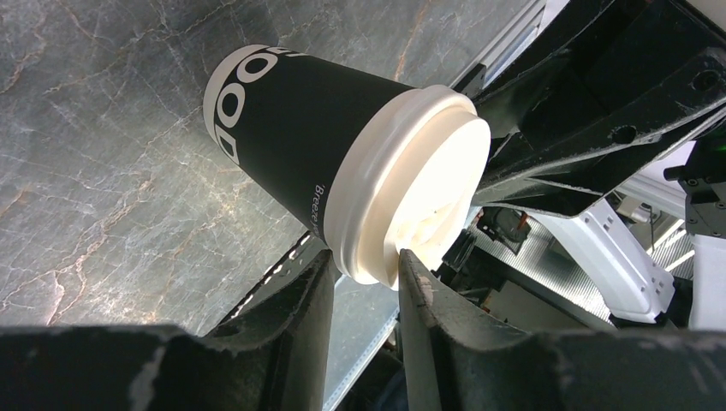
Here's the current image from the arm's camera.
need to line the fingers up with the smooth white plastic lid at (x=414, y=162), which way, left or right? right
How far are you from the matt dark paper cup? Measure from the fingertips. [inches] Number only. 1.8
